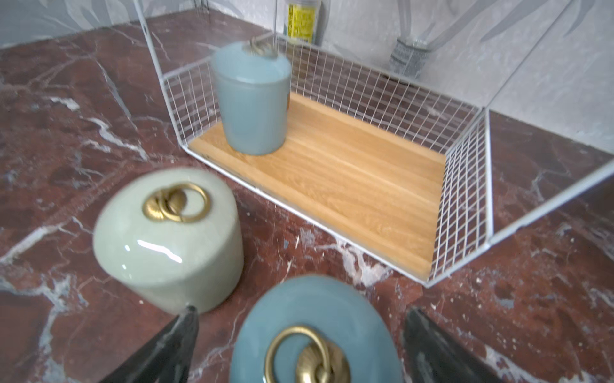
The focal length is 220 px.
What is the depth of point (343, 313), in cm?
10.0
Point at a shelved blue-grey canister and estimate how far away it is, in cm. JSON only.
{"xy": [252, 71], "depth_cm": 20.2}
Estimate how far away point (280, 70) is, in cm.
21.2
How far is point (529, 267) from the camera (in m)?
0.229
